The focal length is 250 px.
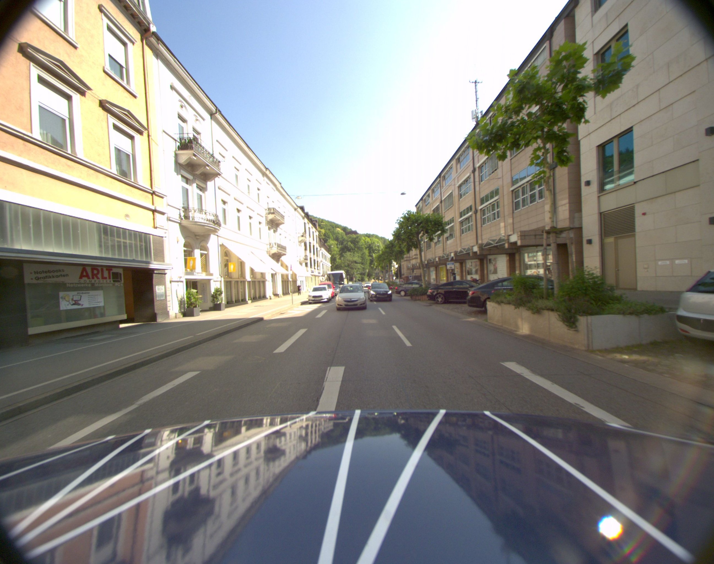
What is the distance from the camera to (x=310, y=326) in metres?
10.2

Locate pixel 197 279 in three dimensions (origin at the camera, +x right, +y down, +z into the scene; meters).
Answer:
(-10.00, -0.32, 15.54)

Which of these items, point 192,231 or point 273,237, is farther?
point 273,237

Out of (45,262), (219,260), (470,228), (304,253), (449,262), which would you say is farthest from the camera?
(304,253)

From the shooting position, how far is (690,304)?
4.26m

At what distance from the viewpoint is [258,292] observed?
25.2 meters

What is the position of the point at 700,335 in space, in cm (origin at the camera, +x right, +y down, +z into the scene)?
(547, 81, 401)

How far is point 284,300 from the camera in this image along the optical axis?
86.7ft

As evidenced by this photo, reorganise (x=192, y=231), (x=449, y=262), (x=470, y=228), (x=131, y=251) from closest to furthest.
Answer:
(x=131, y=251), (x=192, y=231), (x=470, y=228), (x=449, y=262)

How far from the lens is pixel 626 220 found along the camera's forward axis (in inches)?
491

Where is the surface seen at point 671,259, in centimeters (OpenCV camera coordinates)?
(1327, -109, 1064)

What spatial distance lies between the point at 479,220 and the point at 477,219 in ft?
1.59

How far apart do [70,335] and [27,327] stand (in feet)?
4.37

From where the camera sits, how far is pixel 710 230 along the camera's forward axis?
939cm

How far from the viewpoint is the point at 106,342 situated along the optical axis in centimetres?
834

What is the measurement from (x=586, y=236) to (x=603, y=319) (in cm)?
1255

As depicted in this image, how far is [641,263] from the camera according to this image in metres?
11.8

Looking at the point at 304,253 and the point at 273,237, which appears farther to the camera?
the point at 304,253

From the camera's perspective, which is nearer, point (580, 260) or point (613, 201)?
point (613, 201)

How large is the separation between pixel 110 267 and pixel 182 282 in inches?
207

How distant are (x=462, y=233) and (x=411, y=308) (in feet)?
66.8

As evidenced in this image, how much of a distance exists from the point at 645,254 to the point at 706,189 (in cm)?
310

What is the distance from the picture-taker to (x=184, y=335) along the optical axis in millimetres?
9334
